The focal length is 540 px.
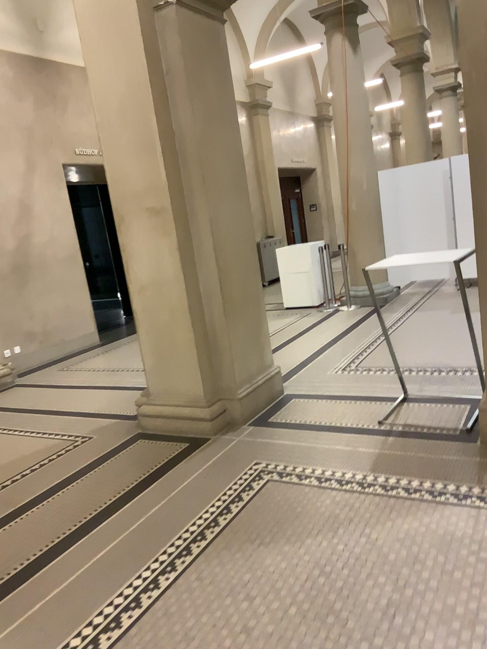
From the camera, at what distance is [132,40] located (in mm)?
3621

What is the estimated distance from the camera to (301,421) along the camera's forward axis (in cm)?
409

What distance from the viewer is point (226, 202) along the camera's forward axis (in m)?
4.07

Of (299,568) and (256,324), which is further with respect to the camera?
(256,324)

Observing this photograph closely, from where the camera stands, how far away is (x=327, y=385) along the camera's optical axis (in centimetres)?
477

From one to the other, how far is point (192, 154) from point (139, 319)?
1.28 meters

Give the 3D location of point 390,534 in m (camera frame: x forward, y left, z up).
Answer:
(2.53, -0.69, -1.01)

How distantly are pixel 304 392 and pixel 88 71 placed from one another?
3.04m

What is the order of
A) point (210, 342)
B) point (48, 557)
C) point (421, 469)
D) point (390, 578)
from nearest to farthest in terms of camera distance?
point (390, 578) → point (48, 557) → point (421, 469) → point (210, 342)

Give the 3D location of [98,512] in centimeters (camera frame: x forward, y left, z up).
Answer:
(315, 83, -113)

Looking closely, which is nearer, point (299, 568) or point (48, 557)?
point (299, 568)

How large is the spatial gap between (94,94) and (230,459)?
2.80 meters

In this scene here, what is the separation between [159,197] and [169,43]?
3.40ft

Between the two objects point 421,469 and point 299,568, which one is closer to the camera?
point 299,568

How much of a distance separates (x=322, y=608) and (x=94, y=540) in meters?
1.33

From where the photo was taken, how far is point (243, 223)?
4.27m

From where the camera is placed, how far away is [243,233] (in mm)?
4285

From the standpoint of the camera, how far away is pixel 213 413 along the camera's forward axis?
4.12 meters

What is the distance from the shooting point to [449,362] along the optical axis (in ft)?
16.0

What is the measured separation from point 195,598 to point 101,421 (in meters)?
2.61

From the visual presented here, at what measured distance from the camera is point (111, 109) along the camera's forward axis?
152 inches

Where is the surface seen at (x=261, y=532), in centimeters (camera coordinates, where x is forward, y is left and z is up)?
(270, -9, -107)

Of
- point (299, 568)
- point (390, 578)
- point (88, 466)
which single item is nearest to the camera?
point (390, 578)
